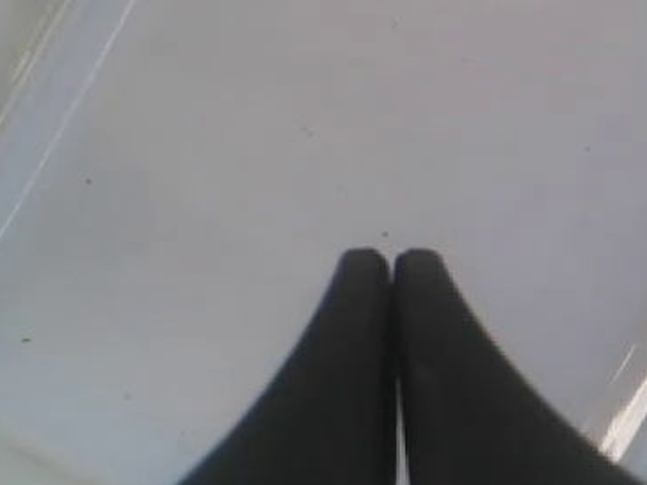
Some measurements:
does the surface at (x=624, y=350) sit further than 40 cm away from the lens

no

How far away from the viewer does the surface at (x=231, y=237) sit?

about 26.2 cm

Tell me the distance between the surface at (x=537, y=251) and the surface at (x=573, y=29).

about 6.6 cm

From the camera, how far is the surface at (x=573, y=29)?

about 25.0 cm

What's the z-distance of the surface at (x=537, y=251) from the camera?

about 25.8 cm

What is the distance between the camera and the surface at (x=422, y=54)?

about 25.3 cm

